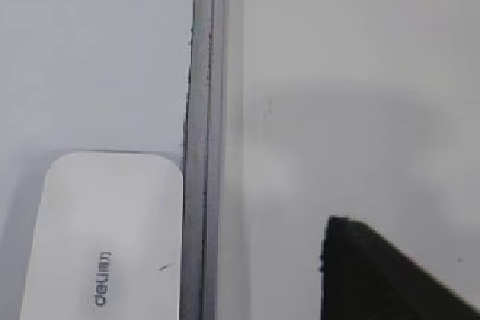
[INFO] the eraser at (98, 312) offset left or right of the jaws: 0.014 m to the left.
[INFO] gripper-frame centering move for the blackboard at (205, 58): 0.041 m to the right, then 0.059 m down.
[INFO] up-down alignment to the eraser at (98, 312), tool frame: 0.106 m down.
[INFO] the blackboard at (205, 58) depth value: 0.394 m.
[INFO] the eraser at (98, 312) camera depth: 0.272 m.
